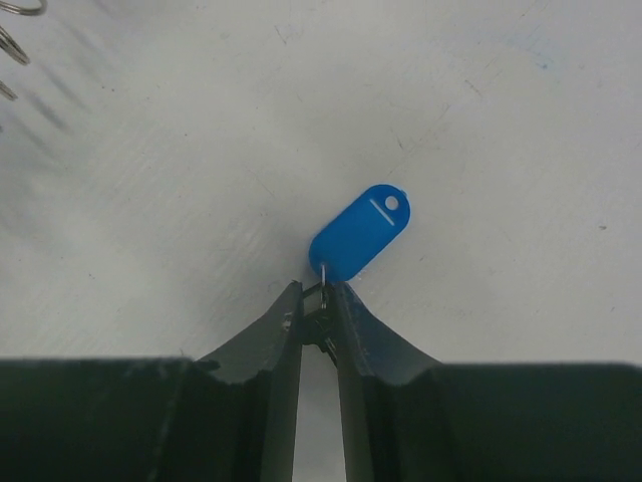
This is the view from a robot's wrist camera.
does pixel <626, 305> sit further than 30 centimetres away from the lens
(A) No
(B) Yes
A

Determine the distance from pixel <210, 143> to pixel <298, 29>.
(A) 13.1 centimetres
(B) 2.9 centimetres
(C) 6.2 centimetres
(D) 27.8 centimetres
C

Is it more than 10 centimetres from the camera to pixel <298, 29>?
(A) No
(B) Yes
B

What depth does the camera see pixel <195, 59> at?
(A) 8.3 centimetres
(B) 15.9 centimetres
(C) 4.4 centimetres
B

